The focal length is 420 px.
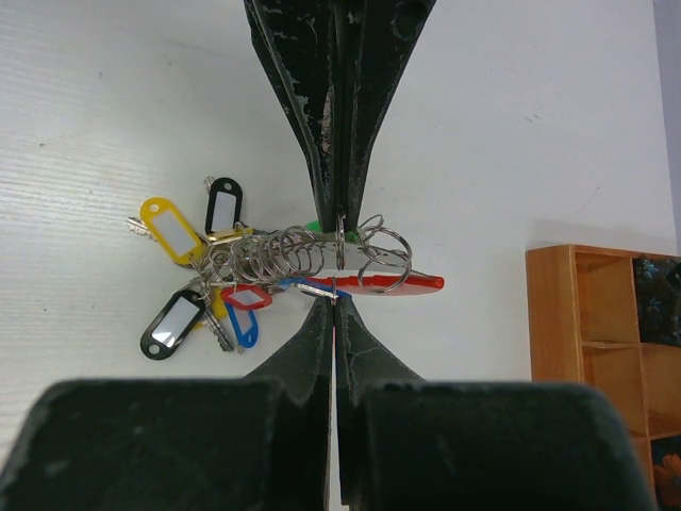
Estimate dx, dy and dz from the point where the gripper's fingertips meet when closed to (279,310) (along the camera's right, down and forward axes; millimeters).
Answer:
(-41, 21, 142)

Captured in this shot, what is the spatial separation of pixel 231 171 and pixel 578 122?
1.294 feet

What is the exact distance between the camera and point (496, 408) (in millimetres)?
32

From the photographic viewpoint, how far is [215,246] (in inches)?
10.43

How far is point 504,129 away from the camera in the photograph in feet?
1.347

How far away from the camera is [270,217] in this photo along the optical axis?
29.8 centimetres

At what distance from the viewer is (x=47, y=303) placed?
0.235 metres

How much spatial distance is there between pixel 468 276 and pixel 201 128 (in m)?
0.248

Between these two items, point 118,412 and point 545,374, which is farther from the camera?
point 545,374

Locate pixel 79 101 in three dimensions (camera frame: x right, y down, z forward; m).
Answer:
(-0.162, -0.096, 0.255)

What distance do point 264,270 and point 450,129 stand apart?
0.867 feet

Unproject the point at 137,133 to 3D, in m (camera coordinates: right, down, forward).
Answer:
(-0.131, -0.080, 0.267)

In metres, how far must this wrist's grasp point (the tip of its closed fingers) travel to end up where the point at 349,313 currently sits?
0.027

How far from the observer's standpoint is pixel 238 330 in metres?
0.270

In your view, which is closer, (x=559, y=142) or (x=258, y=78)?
(x=258, y=78)

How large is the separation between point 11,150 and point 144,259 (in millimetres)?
95

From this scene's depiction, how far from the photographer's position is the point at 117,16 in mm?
271

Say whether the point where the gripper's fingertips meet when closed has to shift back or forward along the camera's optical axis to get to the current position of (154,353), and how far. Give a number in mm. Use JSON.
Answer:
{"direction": "forward", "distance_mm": 103}

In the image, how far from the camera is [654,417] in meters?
0.423

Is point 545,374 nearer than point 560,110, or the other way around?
point 545,374

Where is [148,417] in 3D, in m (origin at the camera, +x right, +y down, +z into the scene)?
(-0.015, 0.012, 0.032)

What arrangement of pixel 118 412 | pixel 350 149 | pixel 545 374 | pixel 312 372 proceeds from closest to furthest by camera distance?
pixel 118 412 → pixel 312 372 → pixel 350 149 → pixel 545 374

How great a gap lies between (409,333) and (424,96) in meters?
0.211

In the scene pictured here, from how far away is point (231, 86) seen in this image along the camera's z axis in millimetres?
297

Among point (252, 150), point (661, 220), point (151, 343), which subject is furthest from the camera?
point (661, 220)

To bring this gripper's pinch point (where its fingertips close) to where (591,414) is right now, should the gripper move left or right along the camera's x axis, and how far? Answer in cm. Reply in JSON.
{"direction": "right", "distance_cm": 2.1}
